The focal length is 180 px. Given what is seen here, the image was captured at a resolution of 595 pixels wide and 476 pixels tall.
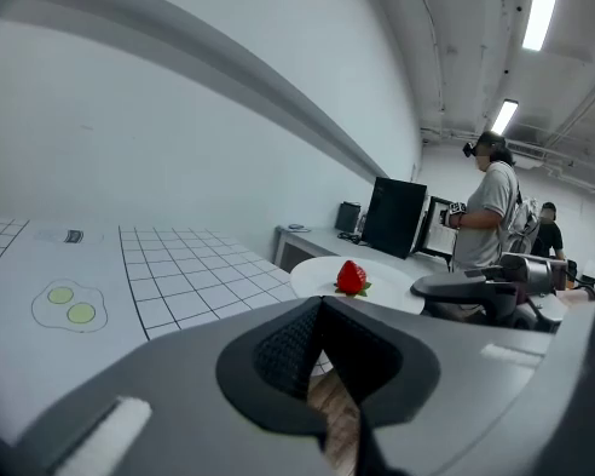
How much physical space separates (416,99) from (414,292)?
351.2 centimetres

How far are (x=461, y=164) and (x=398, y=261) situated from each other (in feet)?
12.839

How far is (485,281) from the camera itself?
12.0 cm

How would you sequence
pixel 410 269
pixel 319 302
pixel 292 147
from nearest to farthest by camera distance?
pixel 319 302 < pixel 410 269 < pixel 292 147

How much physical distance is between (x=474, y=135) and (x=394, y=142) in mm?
2522

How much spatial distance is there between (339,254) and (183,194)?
0.740 metres

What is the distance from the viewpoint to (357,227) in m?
1.610

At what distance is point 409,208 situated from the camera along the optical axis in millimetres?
965

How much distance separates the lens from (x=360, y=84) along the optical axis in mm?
992

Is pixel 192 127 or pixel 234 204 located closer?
pixel 192 127

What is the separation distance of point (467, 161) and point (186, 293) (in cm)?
489.6

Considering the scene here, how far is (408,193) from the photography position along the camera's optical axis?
962 millimetres

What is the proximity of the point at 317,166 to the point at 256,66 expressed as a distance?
0.740m

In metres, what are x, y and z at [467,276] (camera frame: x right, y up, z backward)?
(0.168, -0.046, -0.138)

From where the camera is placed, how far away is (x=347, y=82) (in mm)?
892

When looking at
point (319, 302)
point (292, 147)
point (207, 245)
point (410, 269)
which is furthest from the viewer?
point (292, 147)

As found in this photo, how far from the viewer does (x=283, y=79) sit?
62.2 centimetres

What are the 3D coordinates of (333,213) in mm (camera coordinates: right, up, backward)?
(307, 207, -1544)

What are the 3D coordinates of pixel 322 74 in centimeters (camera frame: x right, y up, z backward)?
(10.6, 86.2, -73.4)

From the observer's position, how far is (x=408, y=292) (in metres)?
0.179

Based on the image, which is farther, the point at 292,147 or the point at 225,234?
the point at 292,147

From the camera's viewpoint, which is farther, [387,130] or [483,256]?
[387,130]

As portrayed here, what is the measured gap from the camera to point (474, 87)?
1330 millimetres
